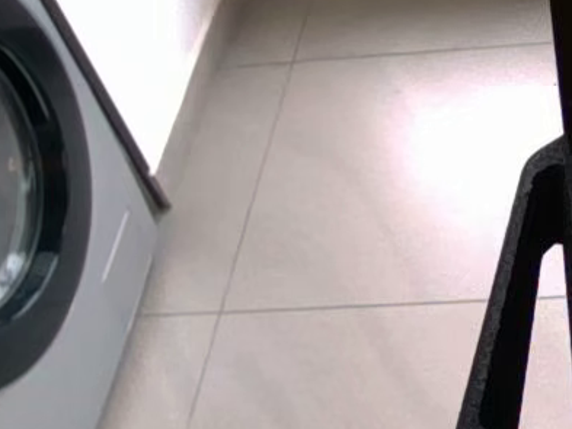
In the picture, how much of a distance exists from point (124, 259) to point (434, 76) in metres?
0.718

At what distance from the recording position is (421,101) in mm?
1908

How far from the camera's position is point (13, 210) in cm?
143.6

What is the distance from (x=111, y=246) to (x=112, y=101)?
12.40 inches

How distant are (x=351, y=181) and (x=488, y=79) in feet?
1.176

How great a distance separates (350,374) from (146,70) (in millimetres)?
806

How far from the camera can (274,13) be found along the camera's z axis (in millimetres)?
2260

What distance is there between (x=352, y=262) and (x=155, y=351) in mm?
360

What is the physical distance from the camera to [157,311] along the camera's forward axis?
5.741 ft

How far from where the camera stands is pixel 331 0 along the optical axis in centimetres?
223.2

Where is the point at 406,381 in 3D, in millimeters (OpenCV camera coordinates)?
(190, 262, 1476)

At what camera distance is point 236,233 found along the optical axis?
1821 mm

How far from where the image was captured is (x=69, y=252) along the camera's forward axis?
57.87 inches

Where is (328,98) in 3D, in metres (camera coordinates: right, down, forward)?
(0.093, -0.244, 1.997)

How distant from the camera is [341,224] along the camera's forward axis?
5.745 feet

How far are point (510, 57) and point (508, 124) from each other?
196mm

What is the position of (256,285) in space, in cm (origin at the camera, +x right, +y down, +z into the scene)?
(-4.3, 12.4, 171.7)

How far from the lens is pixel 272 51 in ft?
7.102
